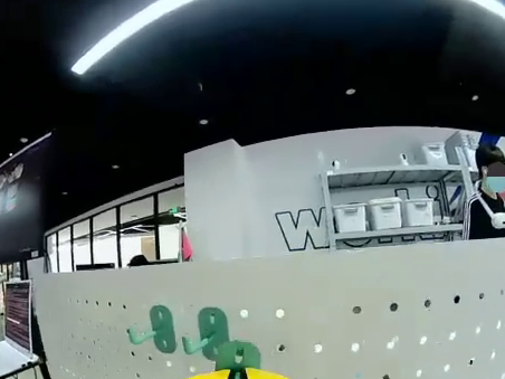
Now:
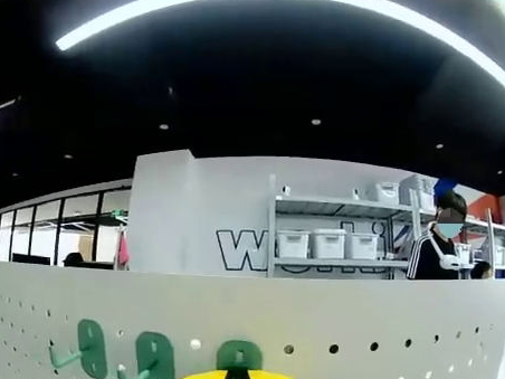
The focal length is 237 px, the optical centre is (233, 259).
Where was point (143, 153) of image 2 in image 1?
[189, 150]
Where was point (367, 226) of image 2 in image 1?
[421, 191]
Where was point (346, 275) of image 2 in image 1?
[407, 244]
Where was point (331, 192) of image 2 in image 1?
[380, 161]
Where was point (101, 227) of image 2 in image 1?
[160, 227]
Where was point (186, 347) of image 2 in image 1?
[236, 316]
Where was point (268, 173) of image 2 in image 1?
[316, 150]
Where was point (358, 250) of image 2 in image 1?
[414, 217]
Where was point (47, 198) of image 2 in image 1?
[101, 208]
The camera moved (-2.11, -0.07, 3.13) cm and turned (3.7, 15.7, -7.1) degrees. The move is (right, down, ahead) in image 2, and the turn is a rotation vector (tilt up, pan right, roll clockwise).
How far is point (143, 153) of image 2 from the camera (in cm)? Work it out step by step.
In image 1: (189, 150)
Lens distortion: too large to triangulate
Depth ≈ 280.6 cm
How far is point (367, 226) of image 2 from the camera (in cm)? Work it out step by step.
In image 1: (421, 191)
Lens distortion: too large to triangulate
Depth ≈ 251.1 cm
